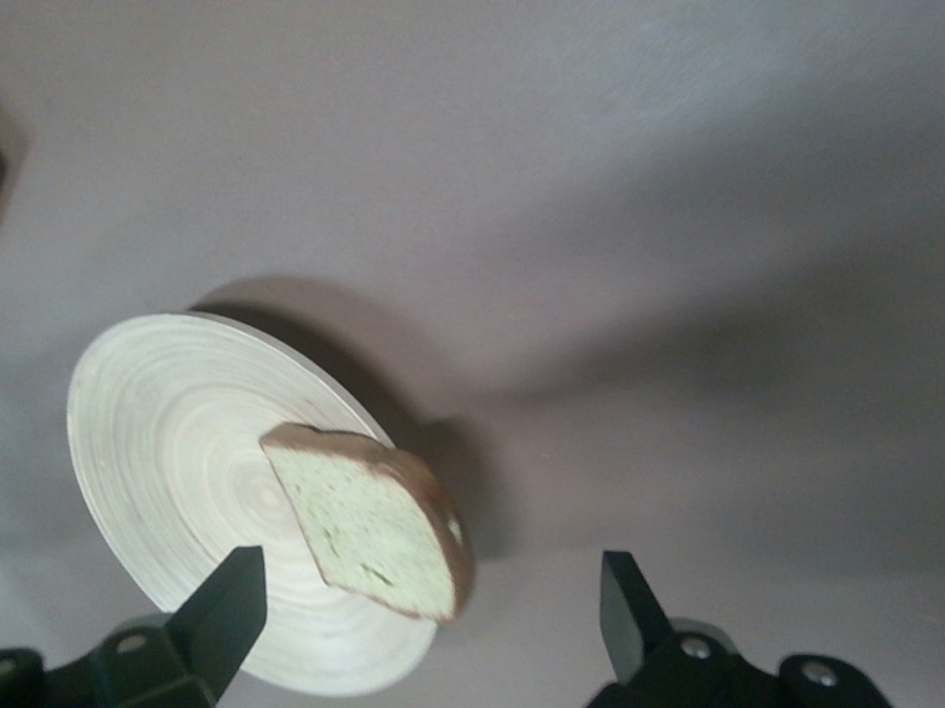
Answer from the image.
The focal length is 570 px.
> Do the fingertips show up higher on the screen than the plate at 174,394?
no
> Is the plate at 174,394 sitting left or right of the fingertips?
left
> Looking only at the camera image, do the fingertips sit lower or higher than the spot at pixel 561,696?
higher
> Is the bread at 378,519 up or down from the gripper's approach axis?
down
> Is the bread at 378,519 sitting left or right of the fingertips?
left
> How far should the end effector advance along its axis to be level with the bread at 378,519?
0.14 metres
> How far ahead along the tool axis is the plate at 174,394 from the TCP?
0.22 metres
